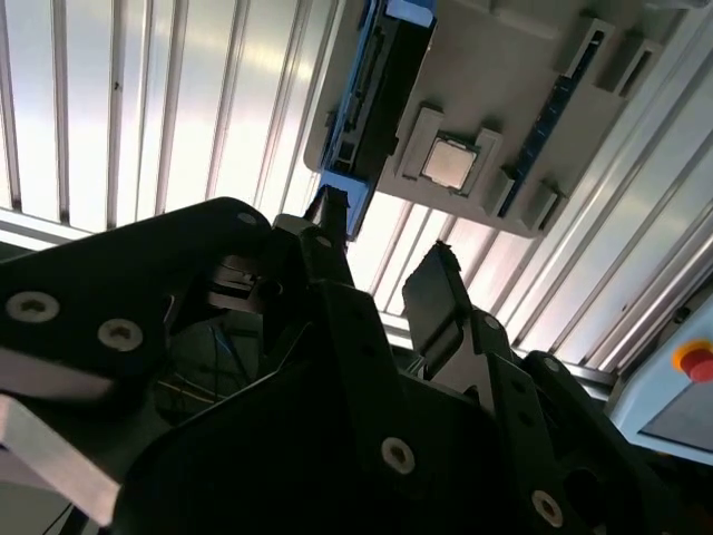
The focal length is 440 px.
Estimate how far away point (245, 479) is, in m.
0.060
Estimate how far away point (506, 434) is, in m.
0.078
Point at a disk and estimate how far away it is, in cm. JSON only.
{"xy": [373, 100], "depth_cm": 17.9}
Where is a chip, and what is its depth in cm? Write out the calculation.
Location: (451, 162)
Edges: (428, 154), (467, 173)
Size in the image = sqrt((467 - 428)^2 + (173 - 154)^2) = 43 px
Real size ≈ 3.3 cm
Depth = focal length * real size / size in the image = 440 * 3.3 / 43 = 33.8 cm
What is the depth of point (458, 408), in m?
0.088
